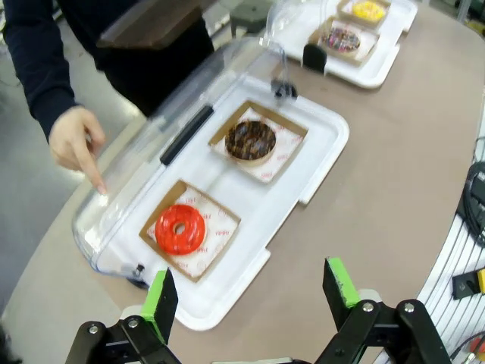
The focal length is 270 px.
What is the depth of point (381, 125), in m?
0.489
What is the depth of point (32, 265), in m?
1.544
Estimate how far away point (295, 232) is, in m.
0.448
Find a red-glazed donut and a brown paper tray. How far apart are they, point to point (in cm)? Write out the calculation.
Red-glazed donut: pixel (180, 225), depth ~ 46.0 cm
Brown paper tray: pixel (180, 186), depth ~ 49.0 cm
Offset across the image ~ 6.8 cm
Depth offset = 49.0 - 46.0 = 3.0 cm
Straight-line distance = sqrt(offset across the image**2 + depth offset**2) = sqrt(6.8**2 + 3.0**2) = 7.4 cm
